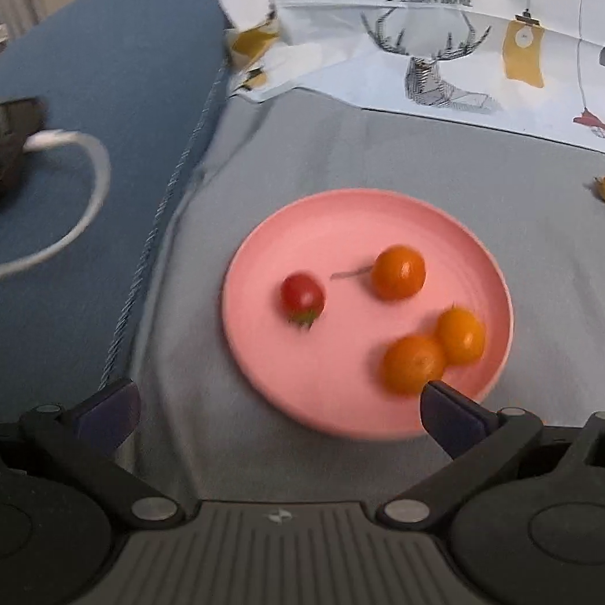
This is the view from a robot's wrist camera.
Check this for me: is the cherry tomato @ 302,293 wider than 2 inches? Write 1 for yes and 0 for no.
0
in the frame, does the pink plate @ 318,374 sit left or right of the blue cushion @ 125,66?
right
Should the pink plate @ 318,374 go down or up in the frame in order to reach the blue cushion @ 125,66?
up
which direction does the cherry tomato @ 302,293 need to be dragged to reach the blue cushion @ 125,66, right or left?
left
